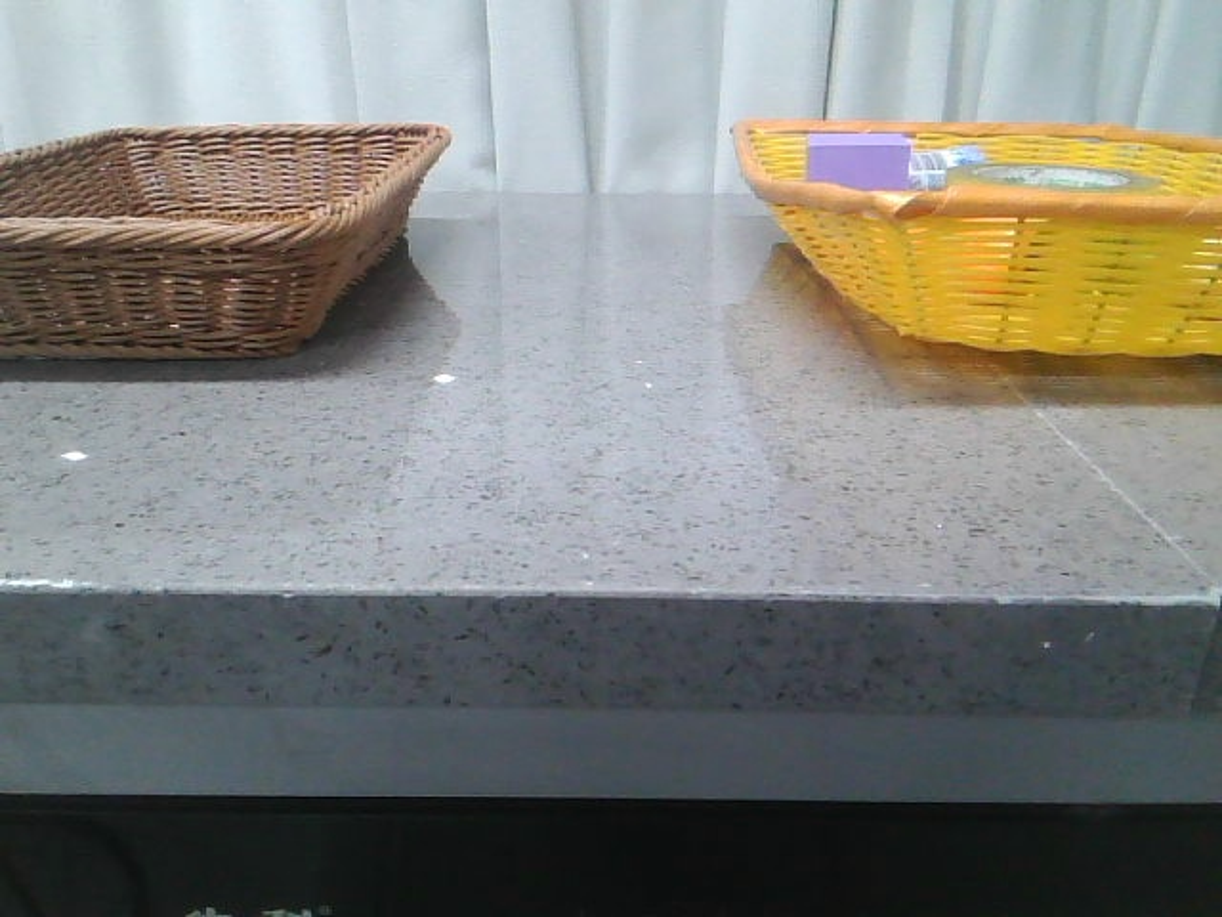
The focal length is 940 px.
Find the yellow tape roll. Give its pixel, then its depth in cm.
(1020, 176), 57.3 cm
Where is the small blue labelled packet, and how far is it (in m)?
(927, 170), 0.640 m
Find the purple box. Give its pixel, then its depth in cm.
(863, 159), 56.8 cm
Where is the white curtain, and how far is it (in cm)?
(533, 96), 79.7 cm
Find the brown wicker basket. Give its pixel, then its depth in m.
(132, 239), 0.359 m
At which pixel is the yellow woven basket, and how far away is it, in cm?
(1137, 268), 34.0 cm
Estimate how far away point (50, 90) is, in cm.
81.2
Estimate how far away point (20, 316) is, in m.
0.391
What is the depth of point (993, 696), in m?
0.260
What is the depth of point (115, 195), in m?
0.627
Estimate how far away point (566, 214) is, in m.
0.840
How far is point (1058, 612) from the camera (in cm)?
24.9
